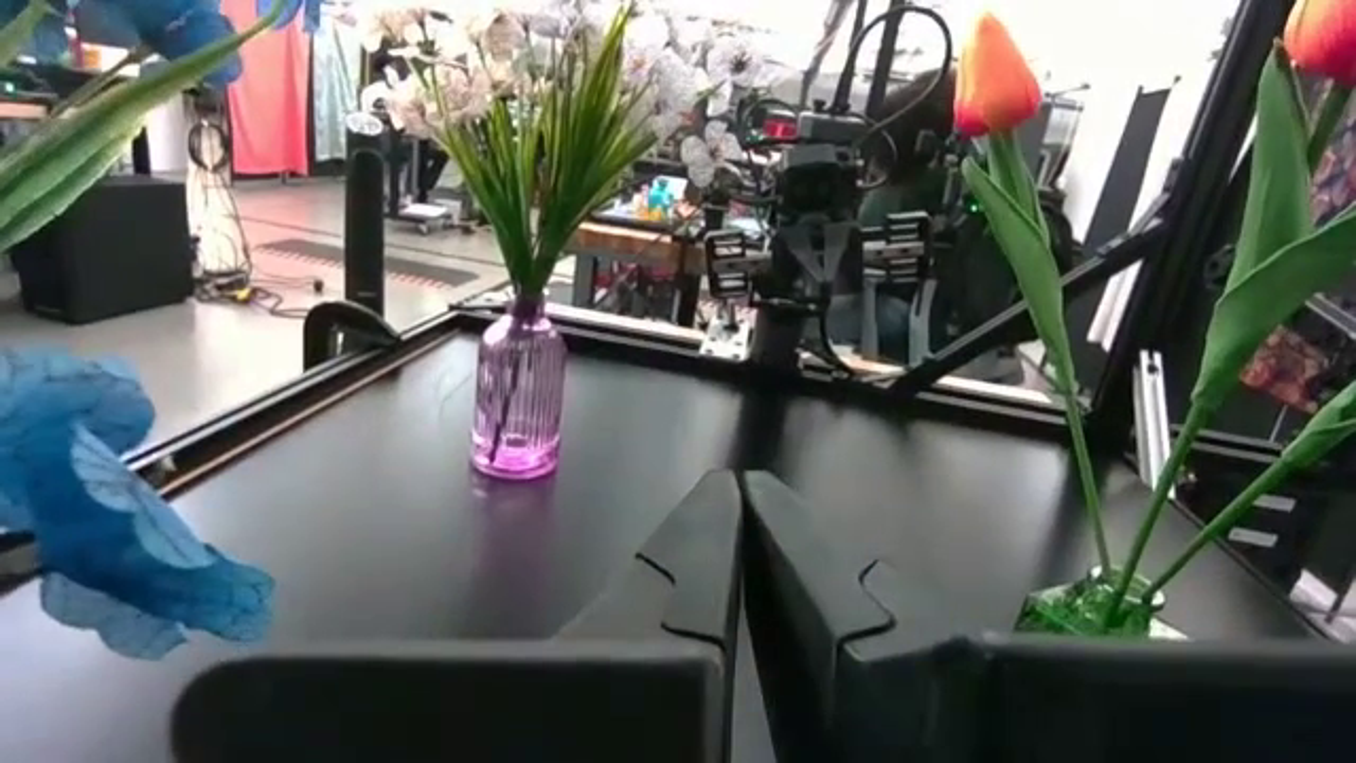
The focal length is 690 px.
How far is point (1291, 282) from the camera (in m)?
0.18
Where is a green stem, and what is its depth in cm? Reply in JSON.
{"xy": [1321, 134], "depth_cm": 16.8}
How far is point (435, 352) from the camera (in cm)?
68.8
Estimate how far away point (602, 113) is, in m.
0.39
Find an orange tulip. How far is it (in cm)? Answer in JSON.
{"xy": [996, 81], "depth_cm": 25.6}
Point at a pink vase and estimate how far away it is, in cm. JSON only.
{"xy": [520, 374], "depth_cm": 46.4}
